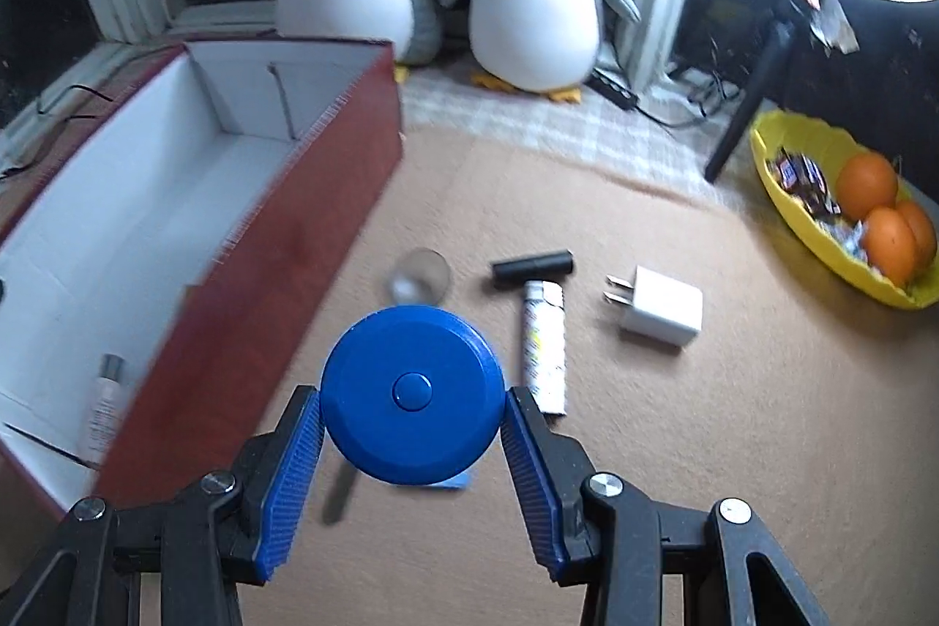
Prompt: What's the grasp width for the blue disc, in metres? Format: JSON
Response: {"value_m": 0.048}

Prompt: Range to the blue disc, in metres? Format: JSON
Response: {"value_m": 0.114}

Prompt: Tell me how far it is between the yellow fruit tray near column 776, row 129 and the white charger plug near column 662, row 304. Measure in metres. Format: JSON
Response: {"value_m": 0.266}

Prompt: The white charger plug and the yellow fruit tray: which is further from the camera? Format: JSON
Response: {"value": "yellow fruit tray"}

